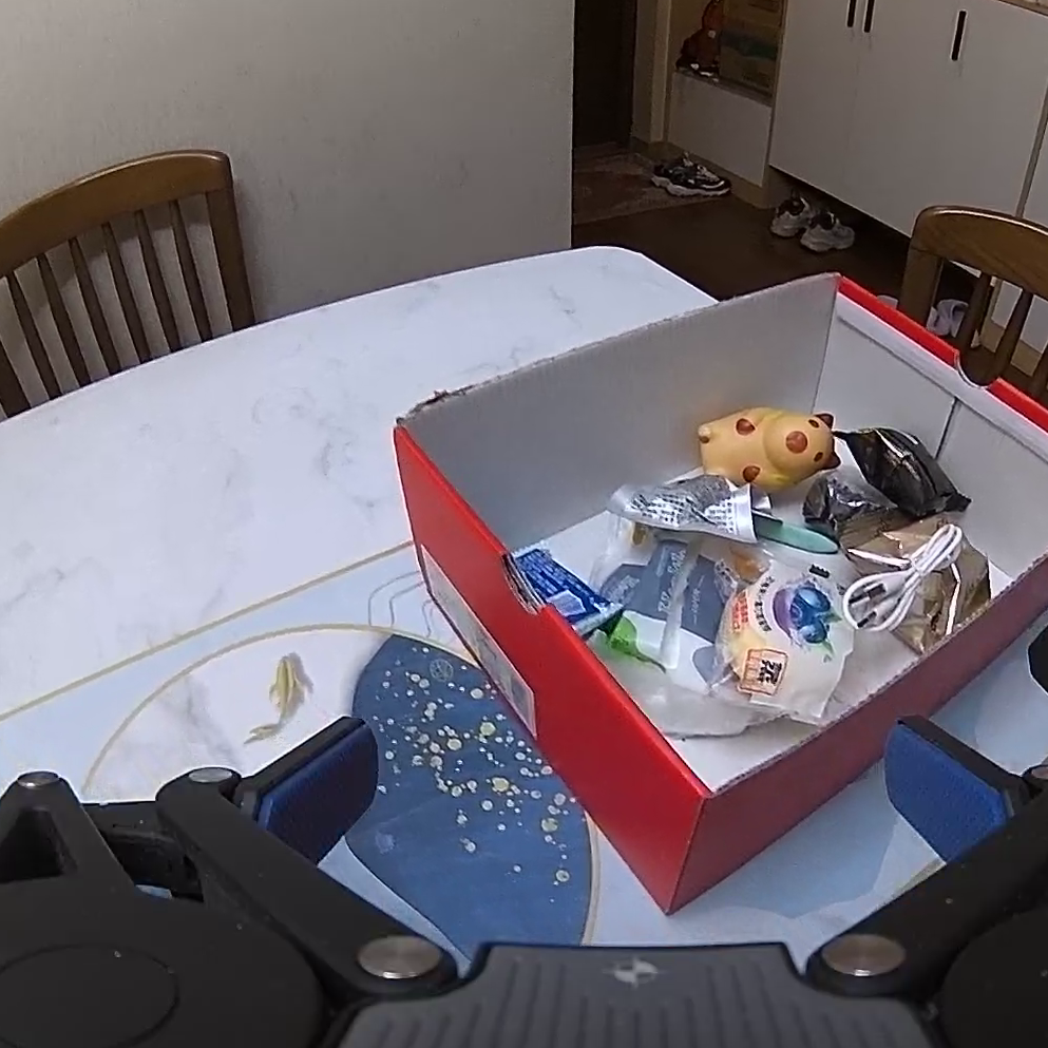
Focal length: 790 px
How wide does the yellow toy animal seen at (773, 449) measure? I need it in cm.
4.6 centimeters
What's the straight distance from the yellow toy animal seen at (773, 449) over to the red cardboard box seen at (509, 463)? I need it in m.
0.140 meters
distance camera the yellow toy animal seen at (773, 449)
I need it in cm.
41.5 centimeters
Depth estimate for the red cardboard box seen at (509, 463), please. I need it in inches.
14.7 inches
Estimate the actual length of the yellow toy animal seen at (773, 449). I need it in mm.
73 millimeters
